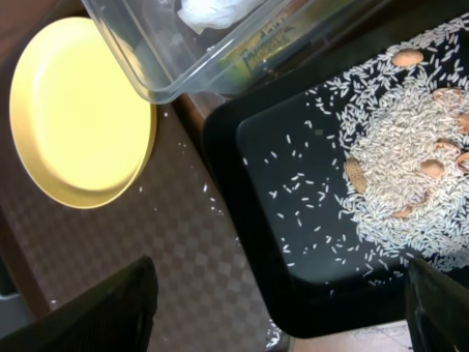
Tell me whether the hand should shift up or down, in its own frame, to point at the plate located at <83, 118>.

Down.

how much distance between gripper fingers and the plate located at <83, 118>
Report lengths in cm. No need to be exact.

33cm.

